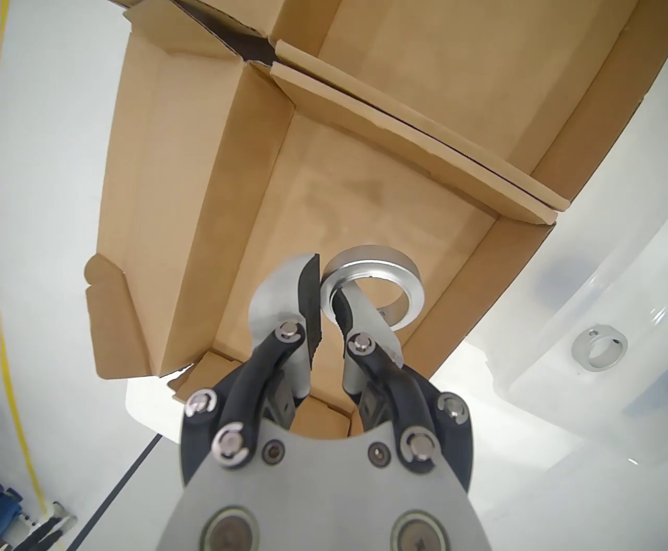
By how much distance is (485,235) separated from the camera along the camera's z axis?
22.2cm

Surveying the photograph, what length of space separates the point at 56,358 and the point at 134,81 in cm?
202.4

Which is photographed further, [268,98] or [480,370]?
[480,370]

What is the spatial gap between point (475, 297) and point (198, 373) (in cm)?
30.3

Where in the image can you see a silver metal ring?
(372, 261)

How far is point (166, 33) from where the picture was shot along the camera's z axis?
0.185 m

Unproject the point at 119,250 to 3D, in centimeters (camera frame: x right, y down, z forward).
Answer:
(-31.7, -4.5, 37.0)

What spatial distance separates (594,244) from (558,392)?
176 mm

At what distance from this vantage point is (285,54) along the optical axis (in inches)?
5.65

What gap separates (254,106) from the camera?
6.89 inches

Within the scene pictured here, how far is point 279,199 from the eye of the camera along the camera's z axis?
0.790 feet

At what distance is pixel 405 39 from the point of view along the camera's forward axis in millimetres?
182

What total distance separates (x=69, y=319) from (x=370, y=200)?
1.855 meters

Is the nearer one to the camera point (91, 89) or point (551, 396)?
point (551, 396)

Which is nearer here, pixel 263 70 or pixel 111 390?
pixel 263 70

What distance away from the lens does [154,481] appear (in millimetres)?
533

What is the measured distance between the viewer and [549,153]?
7.37 inches

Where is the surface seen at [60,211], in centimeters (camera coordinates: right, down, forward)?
(-43.6, -11.3, 38.0)
